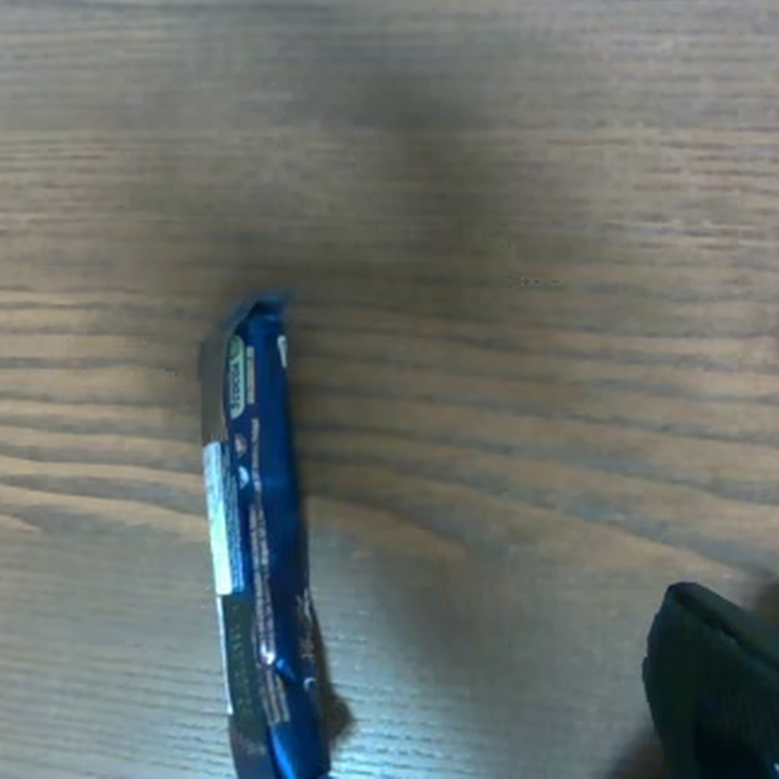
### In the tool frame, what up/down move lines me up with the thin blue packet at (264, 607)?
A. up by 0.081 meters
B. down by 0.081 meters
B

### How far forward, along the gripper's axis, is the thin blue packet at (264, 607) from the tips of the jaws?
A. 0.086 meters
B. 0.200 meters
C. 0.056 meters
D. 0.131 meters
A

